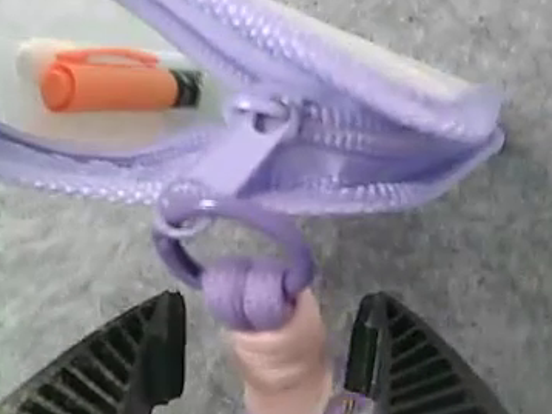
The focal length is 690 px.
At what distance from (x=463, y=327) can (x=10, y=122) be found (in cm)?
23.2

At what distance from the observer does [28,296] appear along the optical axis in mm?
282

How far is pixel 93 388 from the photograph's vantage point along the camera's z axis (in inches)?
3.90

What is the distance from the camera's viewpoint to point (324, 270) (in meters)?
0.26

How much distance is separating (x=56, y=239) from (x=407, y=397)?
0.739 ft

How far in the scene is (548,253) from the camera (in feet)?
0.81

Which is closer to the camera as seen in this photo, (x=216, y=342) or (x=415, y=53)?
(x=216, y=342)

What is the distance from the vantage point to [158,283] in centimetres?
27.1

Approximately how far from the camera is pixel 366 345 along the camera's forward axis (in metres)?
0.12

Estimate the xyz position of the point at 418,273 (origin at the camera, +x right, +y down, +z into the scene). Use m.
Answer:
(0.051, 0.024, 0.252)

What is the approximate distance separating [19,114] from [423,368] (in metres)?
0.28

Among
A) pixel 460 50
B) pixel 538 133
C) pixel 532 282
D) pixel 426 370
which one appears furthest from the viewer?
pixel 460 50

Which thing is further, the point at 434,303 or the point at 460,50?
the point at 460,50

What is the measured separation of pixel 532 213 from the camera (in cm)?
25.5

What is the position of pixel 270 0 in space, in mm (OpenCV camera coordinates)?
(-3, -98, 328)

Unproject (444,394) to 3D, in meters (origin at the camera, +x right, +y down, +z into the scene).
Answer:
(0.024, 0.026, 0.099)

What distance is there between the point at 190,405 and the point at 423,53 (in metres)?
0.18

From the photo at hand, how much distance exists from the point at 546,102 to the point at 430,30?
6.2cm

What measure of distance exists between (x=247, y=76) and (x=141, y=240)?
18.3 centimetres

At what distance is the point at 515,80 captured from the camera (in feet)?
0.94

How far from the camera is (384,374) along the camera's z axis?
105 millimetres

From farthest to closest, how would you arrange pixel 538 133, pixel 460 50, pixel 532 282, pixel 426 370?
pixel 460 50, pixel 538 133, pixel 532 282, pixel 426 370

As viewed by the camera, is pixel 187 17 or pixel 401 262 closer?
pixel 187 17
